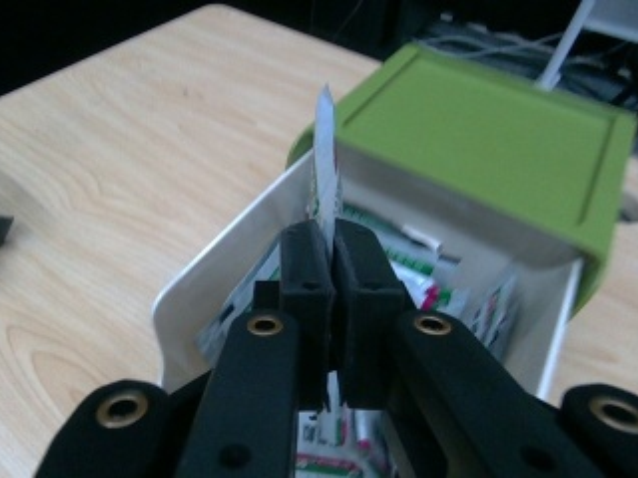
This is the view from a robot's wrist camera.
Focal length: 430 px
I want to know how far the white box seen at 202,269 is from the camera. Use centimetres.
I'd estimate 17.7 centimetres.
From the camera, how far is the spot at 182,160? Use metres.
0.384 metres.
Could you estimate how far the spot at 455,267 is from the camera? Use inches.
Looks like 8.8 inches.
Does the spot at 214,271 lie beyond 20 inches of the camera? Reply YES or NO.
NO
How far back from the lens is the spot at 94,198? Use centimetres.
The camera is 34.3 centimetres from the spot at 94,198.
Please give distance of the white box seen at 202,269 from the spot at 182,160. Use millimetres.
~235 millimetres
